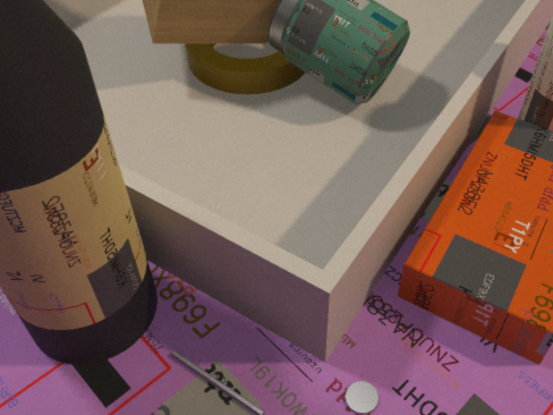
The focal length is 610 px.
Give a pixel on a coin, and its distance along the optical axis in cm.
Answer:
[362, 397], 35.6 cm

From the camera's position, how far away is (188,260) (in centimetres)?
39.0

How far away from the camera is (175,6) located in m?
0.46

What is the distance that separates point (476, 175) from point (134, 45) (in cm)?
34.7

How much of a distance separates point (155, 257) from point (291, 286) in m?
0.12

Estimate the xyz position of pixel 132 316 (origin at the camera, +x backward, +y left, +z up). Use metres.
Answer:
(-0.371, 0.083, -0.063)

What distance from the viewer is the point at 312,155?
1.596 feet

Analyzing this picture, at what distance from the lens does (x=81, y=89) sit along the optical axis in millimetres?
264

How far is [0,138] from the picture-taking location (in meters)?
0.25

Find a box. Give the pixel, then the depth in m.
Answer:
[510, 235], 0.385 m

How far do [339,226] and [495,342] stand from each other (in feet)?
0.43

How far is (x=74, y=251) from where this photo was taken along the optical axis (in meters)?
0.31

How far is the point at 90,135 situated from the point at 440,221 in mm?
225

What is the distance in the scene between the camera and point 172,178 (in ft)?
1.55

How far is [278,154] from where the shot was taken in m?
0.49

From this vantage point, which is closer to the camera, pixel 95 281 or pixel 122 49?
pixel 95 281

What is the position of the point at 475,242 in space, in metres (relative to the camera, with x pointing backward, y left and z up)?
(-0.382, -0.127, -0.022)
